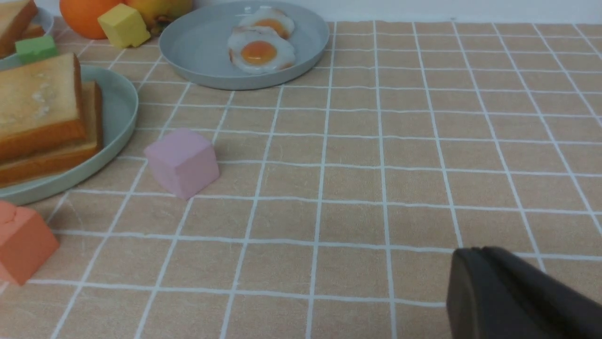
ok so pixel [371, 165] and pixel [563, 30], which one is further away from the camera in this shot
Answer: Pixel [563, 30]
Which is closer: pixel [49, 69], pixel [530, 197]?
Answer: Pixel [530, 197]
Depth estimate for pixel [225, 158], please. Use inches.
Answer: 13.9 inches
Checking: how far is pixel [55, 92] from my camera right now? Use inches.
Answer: 13.5 inches
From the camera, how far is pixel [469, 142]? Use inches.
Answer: 14.2 inches
